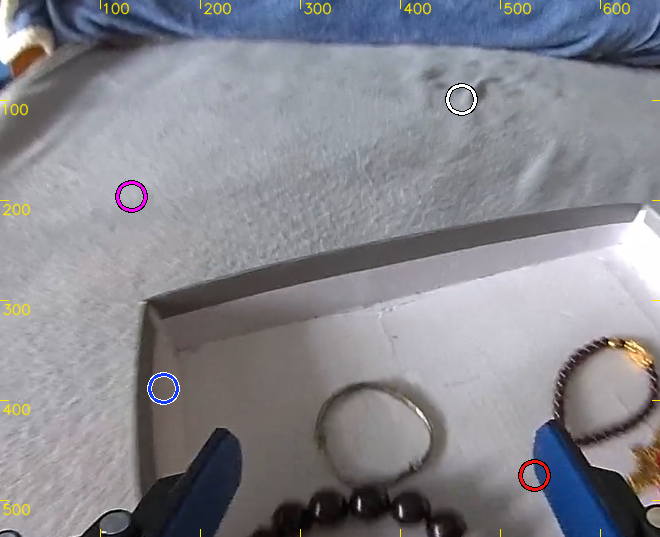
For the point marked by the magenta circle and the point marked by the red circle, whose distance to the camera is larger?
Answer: I'd go with the point marked by the magenta circle.
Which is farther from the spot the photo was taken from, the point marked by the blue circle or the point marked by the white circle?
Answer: the point marked by the white circle
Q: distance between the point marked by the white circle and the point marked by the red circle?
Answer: Around 384 mm, point to point.
